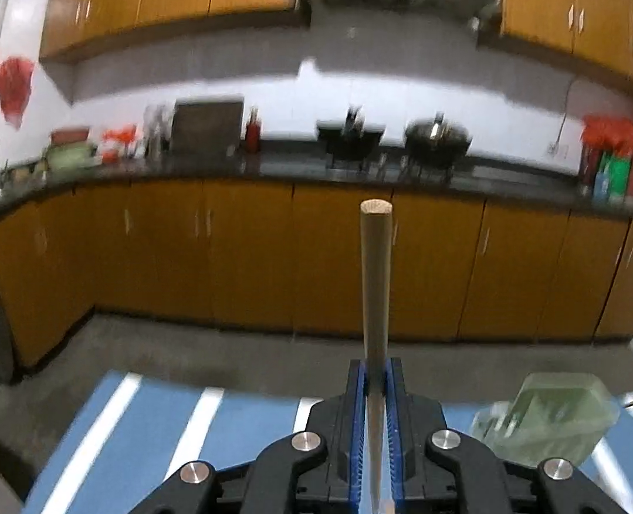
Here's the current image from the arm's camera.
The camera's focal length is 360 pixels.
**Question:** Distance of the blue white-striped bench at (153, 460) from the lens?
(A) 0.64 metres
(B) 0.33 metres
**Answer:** B

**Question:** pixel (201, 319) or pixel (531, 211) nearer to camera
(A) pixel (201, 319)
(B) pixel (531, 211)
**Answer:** B

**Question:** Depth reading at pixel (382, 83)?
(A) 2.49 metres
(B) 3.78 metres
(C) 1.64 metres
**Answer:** C

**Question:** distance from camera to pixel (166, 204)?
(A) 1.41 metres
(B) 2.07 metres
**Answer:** A

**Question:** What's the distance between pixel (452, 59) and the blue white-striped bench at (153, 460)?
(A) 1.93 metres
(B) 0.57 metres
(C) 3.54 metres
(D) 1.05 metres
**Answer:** A

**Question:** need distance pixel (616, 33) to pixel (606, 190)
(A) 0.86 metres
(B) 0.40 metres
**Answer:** A

